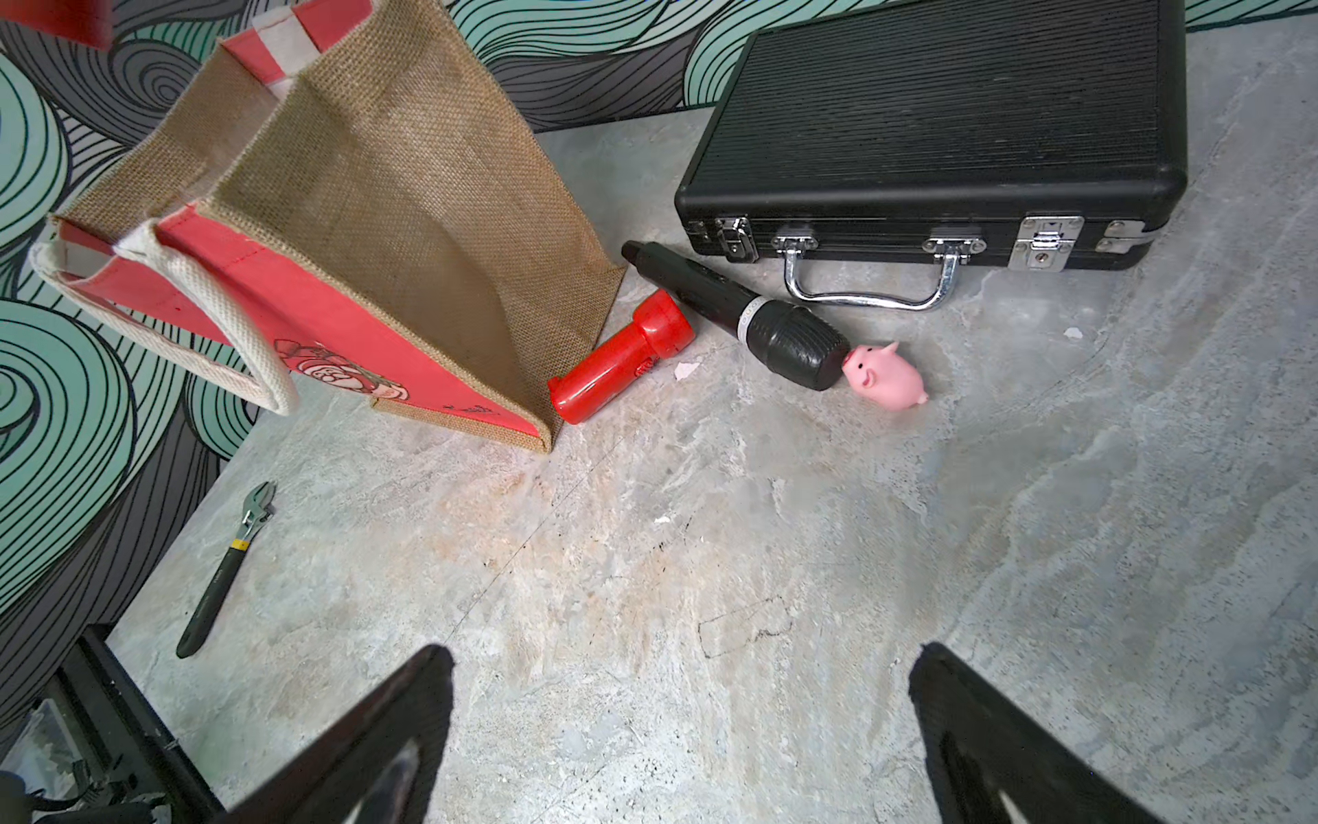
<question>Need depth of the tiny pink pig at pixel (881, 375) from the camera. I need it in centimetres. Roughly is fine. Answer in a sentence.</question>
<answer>The tiny pink pig at pixel (881, 375) lies at roughly 27cm from the camera.</answer>
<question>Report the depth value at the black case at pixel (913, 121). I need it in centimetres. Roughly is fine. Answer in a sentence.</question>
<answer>The black case at pixel (913, 121) is at a depth of 31cm.</answer>
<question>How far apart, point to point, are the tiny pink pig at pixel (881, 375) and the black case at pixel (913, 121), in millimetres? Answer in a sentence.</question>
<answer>The 3D distance between the tiny pink pig at pixel (881, 375) and the black case at pixel (913, 121) comes to 171mm.</answer>
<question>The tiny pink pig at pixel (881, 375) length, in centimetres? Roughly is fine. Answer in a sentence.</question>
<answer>Measured end to end, the tiny pink pig at pixel (881, 375) is approximately 4cm.</answer>
